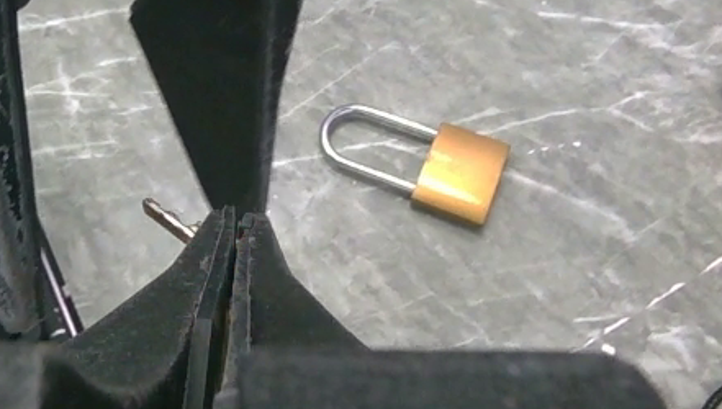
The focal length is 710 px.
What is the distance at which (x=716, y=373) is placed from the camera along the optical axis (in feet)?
1.387

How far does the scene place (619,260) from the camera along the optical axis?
44.4 cm

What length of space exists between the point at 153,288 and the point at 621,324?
1.238 ft

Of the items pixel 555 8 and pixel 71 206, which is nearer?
pixel 71 206

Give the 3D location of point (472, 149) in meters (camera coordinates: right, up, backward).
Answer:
(0.066, 0.034, -0.446)

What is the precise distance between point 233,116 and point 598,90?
36.0cm

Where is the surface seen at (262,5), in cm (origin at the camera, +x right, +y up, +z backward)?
(-2.4, 4.8, -16.7)

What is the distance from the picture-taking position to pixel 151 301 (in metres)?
0.093

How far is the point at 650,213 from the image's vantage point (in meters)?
0.456

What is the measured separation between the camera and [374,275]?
431 mm

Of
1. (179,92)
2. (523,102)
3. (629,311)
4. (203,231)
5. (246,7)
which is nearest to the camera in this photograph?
(203,231)

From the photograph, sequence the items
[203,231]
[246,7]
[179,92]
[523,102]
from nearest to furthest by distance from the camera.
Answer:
1. [203,231]
2. [246,7]
3. [179,92]
4. [523,102]

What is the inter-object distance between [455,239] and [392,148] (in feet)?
0.233

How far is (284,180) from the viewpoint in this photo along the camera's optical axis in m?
0.451

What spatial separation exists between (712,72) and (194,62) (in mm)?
417

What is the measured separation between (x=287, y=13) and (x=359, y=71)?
316 mm

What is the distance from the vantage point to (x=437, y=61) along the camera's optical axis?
0.489 meters

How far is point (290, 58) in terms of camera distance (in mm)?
485

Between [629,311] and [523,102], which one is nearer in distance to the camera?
[629,311]

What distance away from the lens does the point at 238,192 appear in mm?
191

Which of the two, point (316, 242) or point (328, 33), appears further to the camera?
point (328, 33)

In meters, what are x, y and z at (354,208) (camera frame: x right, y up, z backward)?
(-0.006, -0.002, -0.446)

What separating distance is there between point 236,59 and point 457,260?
0.283m
